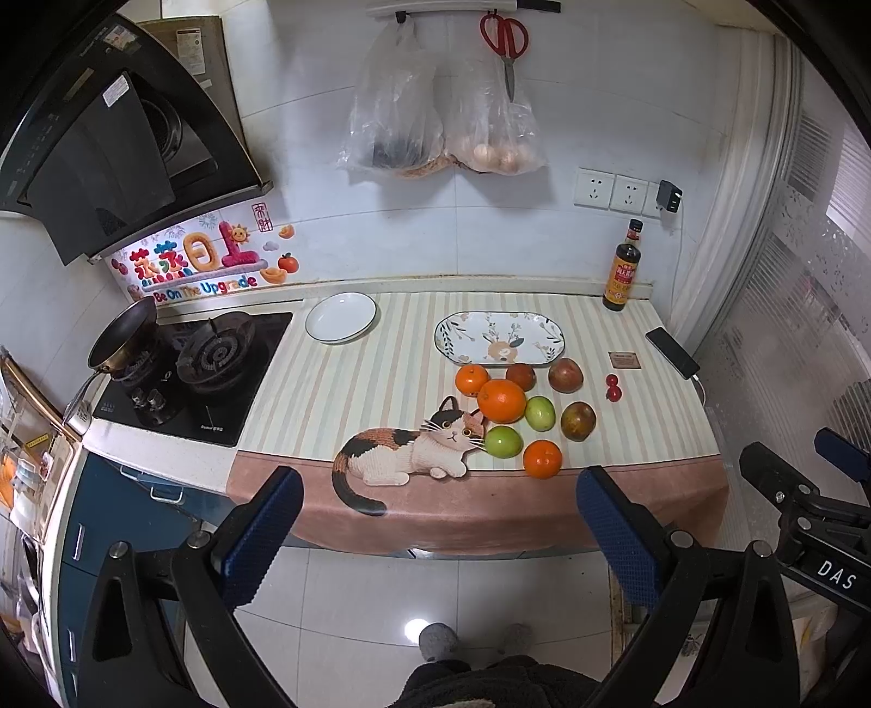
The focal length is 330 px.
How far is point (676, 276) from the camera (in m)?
0.695
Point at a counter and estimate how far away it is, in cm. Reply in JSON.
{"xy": [164, 450], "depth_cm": 55.5}
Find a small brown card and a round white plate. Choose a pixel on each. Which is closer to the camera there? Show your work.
Small brown card: at (624, 360), depth ~ 65.7 cm
Round white plate: at (341, 324), depth ~ 76.3 cm
Depths: 65.7 < 76.3
Answer: small brown card
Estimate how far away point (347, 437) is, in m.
0.577
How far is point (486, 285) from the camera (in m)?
0.808
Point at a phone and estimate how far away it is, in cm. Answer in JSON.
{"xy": [673, 360], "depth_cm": 64.0}
